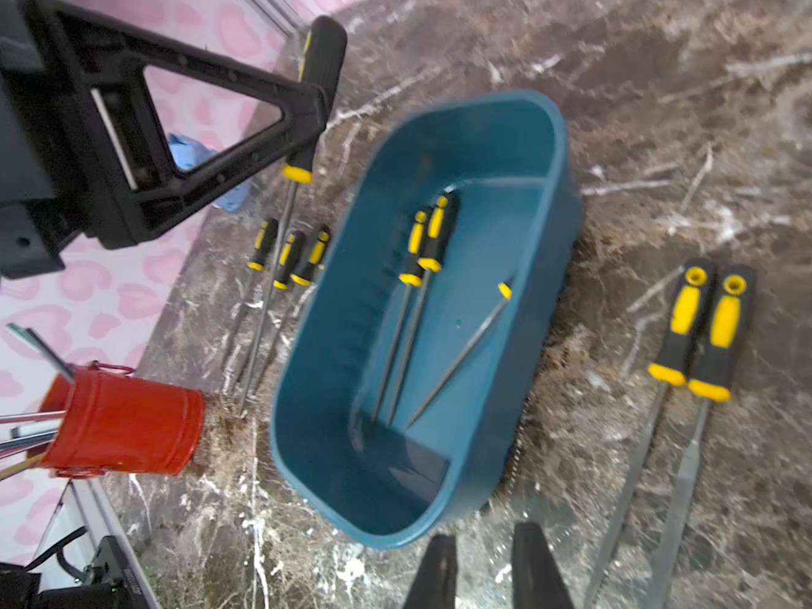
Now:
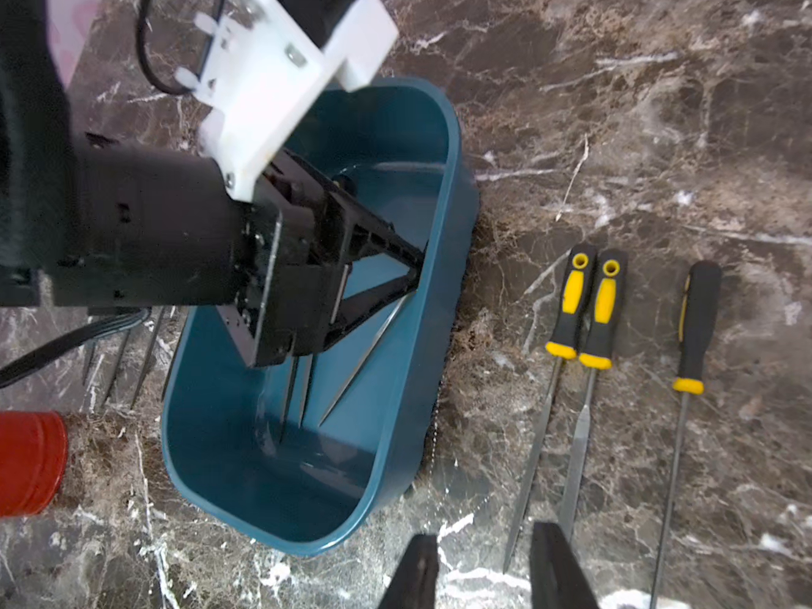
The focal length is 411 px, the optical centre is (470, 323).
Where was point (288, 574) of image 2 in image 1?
[362, 572]
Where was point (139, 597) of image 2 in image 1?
[237, 566]
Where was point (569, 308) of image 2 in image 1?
[679, 328]
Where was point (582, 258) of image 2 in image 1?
[698, 273]
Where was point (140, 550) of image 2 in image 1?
[243, 522]
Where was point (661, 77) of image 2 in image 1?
[808, 78]
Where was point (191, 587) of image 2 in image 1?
[278, 566]
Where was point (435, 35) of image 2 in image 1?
[551, 59]
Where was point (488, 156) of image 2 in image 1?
[597, 170]
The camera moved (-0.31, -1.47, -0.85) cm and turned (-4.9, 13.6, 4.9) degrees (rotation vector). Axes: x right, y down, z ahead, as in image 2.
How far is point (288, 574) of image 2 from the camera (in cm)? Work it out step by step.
In image 1: (362, 572)
Lens distortion: small, but non-square pixels can throw off triangulation
Depth by eye ≈ 27.6 cm
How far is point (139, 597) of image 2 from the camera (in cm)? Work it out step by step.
In image 1: (237, 566)
Lens distortion: small, but non-square pixels can throw off triangulation
Depth by eye ≈ 32.1 cm
